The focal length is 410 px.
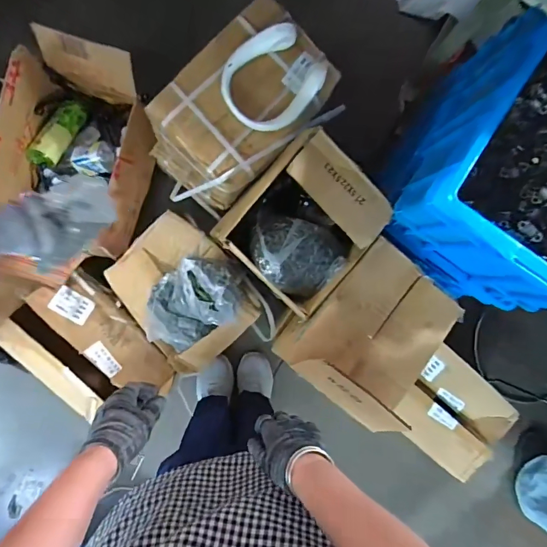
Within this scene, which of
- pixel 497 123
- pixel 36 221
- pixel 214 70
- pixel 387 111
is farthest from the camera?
pixel 387 111

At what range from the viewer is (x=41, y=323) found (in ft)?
2.79

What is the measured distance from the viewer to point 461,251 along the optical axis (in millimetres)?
790

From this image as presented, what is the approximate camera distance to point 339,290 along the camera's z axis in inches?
32.17

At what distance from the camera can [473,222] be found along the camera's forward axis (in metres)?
0.62

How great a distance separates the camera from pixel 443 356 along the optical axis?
101.1 cm

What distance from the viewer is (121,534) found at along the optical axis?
52.5 cm

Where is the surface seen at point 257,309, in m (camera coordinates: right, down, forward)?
(-0.037, 0.085, 0.959)

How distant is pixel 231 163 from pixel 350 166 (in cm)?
23.3

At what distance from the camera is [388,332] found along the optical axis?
84.1 cm

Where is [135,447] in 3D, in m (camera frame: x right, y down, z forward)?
(-0.147, 0.185, 0.434)

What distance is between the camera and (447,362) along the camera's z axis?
39.64 inches

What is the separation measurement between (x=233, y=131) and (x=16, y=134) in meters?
0.48

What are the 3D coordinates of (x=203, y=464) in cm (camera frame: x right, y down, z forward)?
(-11.1, 30.3, 64.7)

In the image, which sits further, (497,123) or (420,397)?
(420,397)

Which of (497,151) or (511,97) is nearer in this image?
(511,97)

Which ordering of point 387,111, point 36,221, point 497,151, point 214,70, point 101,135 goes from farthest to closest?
point 387,111, point 101,135, point 214,70, point 497,151, point 36,221

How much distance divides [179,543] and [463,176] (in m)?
0.59

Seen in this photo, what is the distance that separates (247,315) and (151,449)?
49.1 centimetres

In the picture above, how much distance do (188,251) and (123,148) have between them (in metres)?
0.28

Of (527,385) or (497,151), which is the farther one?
(527,385)

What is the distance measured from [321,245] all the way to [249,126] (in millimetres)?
278

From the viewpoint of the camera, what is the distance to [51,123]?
95.2 centimetres
